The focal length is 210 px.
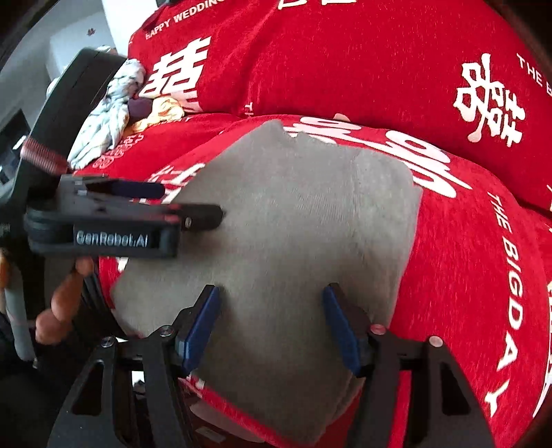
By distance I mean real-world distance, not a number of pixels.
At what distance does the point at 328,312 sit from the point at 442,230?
0.17 metres

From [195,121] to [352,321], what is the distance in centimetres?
65.5

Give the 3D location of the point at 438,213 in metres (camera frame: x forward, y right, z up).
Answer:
(0.184, 0.188, 0.025)

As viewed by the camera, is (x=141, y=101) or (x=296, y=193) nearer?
(x=296, y=193)

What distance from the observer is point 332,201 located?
0.15 m

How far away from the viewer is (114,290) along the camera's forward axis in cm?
14.3

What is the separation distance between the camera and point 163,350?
6.1 centimetres

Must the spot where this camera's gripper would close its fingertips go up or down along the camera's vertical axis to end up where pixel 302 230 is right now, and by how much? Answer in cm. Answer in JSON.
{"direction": "up", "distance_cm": 3.9}

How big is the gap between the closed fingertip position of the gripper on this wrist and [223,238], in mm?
49

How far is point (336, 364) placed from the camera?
0.292ft

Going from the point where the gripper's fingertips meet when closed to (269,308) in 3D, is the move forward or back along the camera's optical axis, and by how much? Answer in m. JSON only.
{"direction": "back", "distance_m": 0.019}

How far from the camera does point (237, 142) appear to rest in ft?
0.74

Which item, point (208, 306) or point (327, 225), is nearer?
point (208, 306)

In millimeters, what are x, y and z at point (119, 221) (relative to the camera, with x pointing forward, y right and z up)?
(72, -63, 6)

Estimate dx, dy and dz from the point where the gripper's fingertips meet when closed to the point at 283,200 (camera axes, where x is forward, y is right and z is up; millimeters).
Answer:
(27, 8, 62)

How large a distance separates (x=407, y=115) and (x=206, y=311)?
45.1 centimetres

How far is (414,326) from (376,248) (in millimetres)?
75

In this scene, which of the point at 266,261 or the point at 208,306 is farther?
the point at 266,261

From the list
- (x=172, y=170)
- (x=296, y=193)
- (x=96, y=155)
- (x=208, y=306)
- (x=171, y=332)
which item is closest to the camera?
(x=171, y=332)

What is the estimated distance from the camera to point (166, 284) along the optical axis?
0.13m

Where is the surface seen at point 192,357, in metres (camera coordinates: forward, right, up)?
(0.067, -0.030, -0.046)

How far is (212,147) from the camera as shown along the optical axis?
0.37m

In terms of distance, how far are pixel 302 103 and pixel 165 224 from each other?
46.1 centimetres

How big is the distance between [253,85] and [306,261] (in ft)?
1.68

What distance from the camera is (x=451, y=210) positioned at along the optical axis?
184 millimetres

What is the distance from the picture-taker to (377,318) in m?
0.10

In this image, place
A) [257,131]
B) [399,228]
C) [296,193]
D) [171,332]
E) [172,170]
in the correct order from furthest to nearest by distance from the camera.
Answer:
1. [172,170]
2. [257,131]
3. [296,193]
4. [399,228]
5. [171,332]
